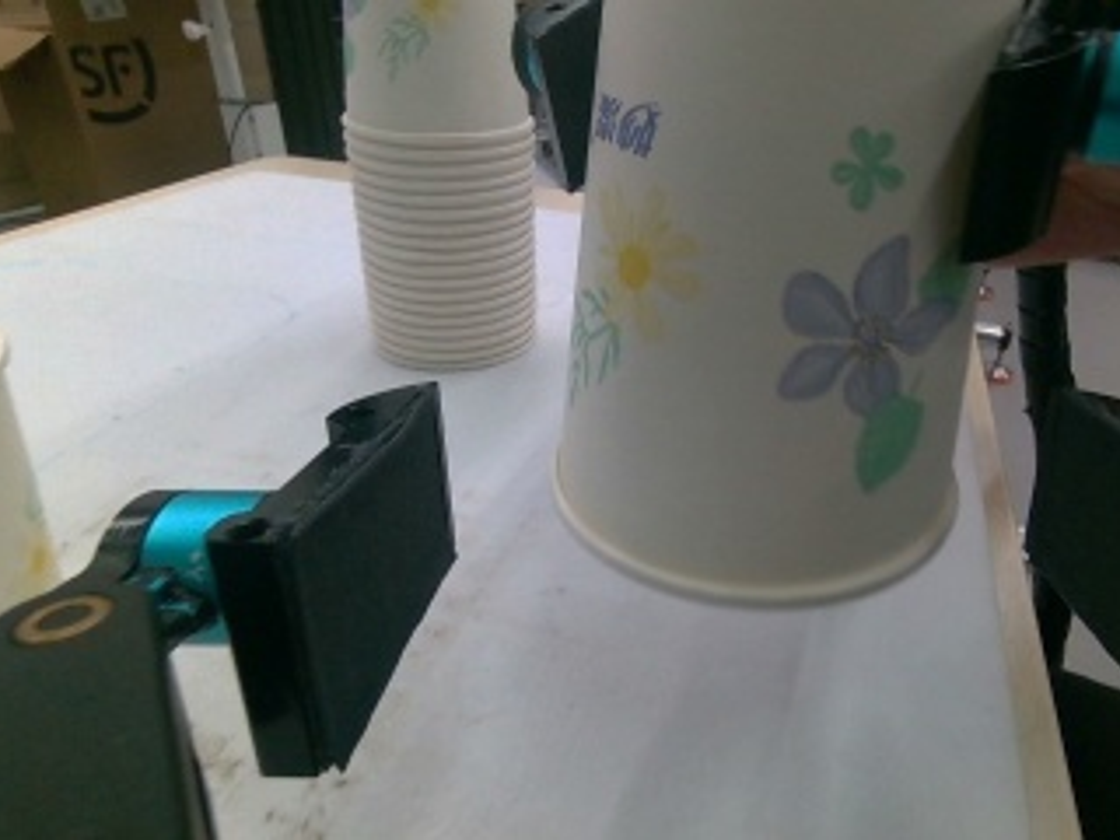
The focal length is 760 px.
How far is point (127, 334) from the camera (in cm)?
33.0
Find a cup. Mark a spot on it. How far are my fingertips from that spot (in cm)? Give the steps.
Where the fingertips would meet: pixel (737, 469), depth ≈ 11.4 cm
Cup: pixel (771, 351), depth ≈ 9.6 cm
Forward = object depth − fingertip depth = 9.6 − 11.4 = -1.8 cm
Right of the fingertips ≈ 0.3 cm
Down from the fingertips ≈ -1.6 cm
Straight-line distance = √(forward² + right² + down²) = √((-1.8)² + 0.3² + (-1.6)²) = 2.4 cm
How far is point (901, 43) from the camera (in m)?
0.081
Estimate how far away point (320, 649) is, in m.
0.069
